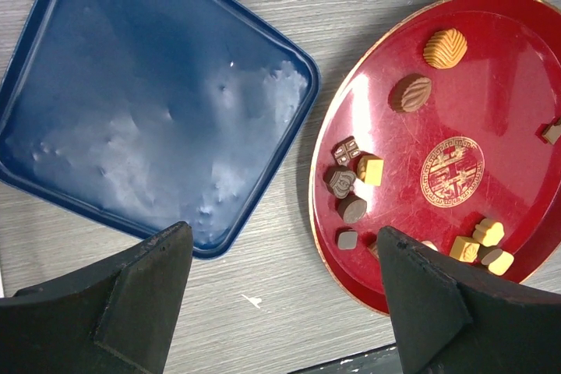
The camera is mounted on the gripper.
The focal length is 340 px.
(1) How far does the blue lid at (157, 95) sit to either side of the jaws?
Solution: Approximately 9.4 cm to the left.
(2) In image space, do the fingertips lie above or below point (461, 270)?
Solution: The fingertips appear above point (461, 270) in the shot.
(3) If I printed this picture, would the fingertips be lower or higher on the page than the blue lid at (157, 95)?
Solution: In the picture, the fingertips appear lower than the blue lid at (157, 95).
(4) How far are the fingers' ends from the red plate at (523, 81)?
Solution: About 30.0 cm from the red plate.
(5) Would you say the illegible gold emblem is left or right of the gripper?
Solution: Right, as far as I can tell.
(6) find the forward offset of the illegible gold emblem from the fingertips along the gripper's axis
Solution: About 14.0 cm, forward only.
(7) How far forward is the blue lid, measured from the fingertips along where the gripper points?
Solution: I'd say 12.9 cm.
